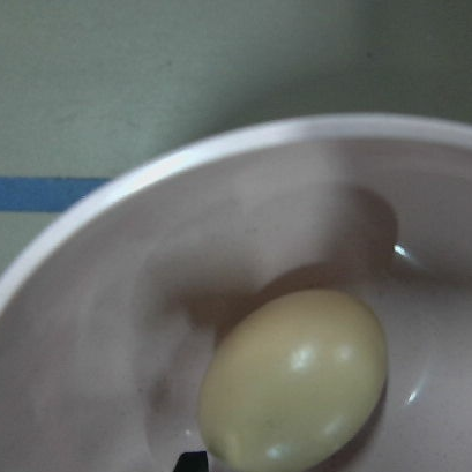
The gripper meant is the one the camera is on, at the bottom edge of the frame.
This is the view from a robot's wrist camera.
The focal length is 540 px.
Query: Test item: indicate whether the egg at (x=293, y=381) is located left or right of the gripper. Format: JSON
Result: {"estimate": "left"}
